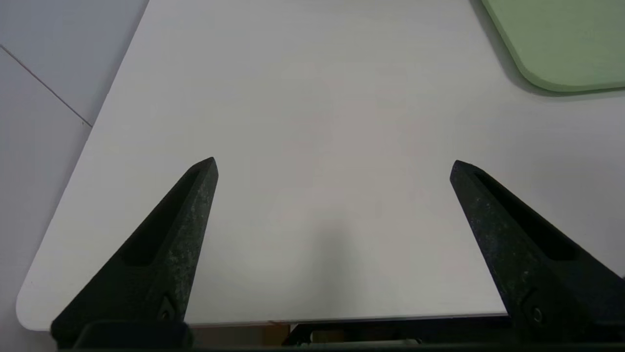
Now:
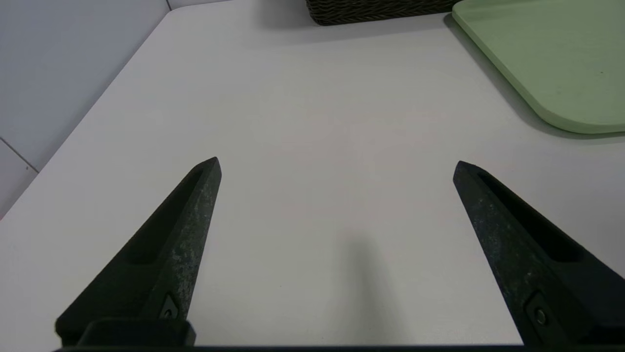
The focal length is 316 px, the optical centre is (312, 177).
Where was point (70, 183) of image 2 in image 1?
[123, 137]
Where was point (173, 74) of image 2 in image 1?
[193, 28]
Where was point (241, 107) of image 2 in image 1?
[260, 66]
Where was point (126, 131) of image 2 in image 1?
[161, 88]
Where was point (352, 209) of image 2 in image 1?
[358, 162]
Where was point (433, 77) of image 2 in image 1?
[437, 36]
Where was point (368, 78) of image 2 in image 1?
[377, 36]
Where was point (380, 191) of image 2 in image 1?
[381, 147]
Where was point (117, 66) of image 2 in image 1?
[138, 18]
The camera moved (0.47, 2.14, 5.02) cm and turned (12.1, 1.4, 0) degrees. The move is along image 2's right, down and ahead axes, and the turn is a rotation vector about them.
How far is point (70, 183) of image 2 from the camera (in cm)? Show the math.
Same point in image 1: (123, 137)
Lens distortion: small
With the camera's turn undone = (123, 137) rotated by (-12.1, -1.4, 0) degrees = (113, 204)
Parallax in x = 113 - 70 = 43 px
Pixels from centre = 113 - 312 = -199 px
Depth = (focal length * move right - pixels from centre * move ahead) / parallax = (316 * 0.47 - (-199) * 5.02) / 43 = (148.52 - (-998.98)) / 43 = 1147.5 / 43 = 26.7 cm
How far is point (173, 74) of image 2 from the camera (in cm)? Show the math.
Same point in image 1: (193, 28)
Lens distortion: small
With the camera's turn undone = (193, 28) rotated by (-12.1, -1.4, 0) degrees = (193, 102)
Parallax in y = 102 - 74 = 28 px
Pixels from centre = 102 - 177 = -75 px
Depth = (focal length * move down - pixels from centre * move ahead) / parallax = (316 * 2.14 - (-75) * 5.02) / 28 = (676.24 - (-376.5)) / 28 = 1052.74 / 28 = 37.6 cm
